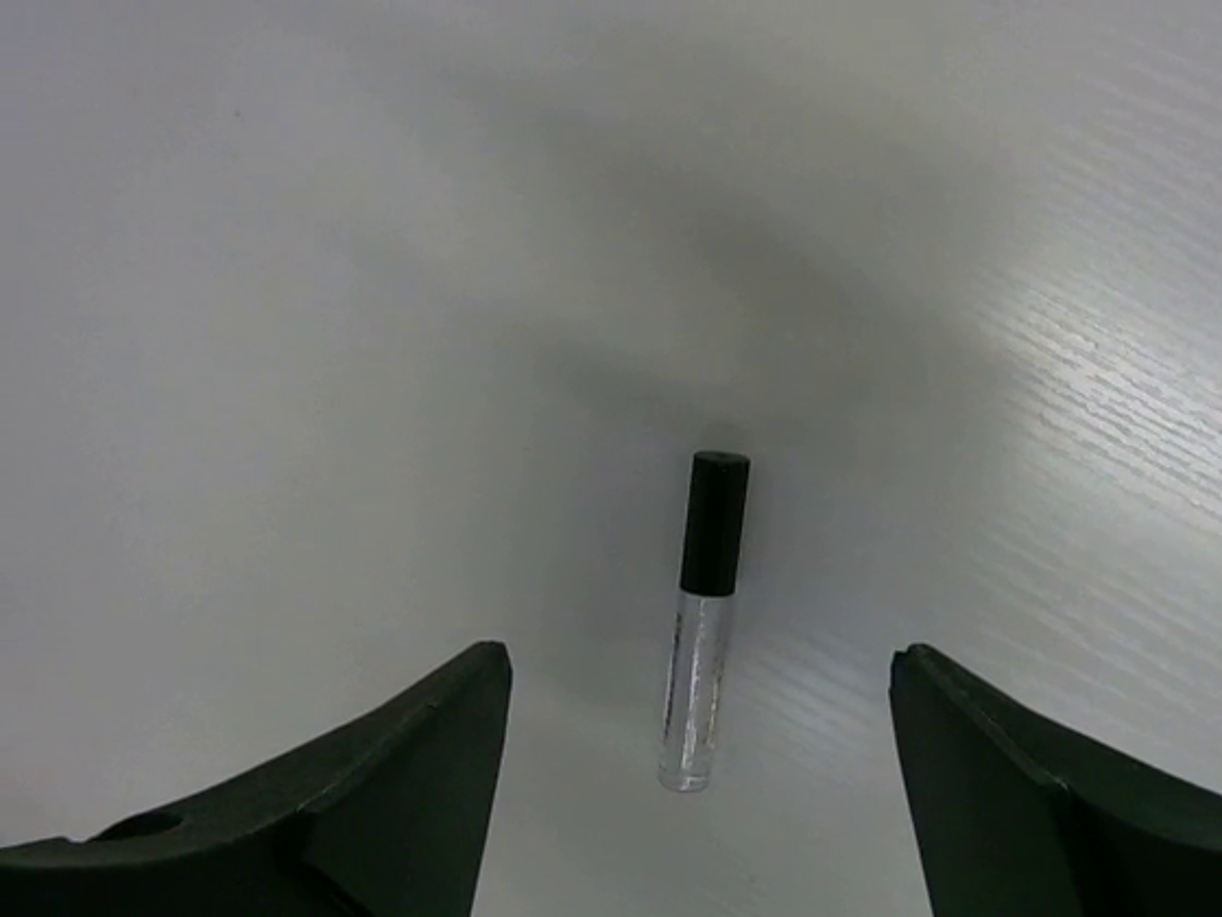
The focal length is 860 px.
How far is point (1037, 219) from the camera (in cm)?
18.4
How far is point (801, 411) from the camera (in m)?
0.206
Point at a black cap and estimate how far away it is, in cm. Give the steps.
Pixel: (721, 474)
Endpoints: (707, 594), (722, 453)
Span in the image = √((722 − 707)² + (594 − 453)²) = 142 px
True span ≈ 3.5 cm
Depth = focal length × true span / span in the image = 860 × 3.5 / 142 = 21.2 cm
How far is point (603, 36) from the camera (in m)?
0.194
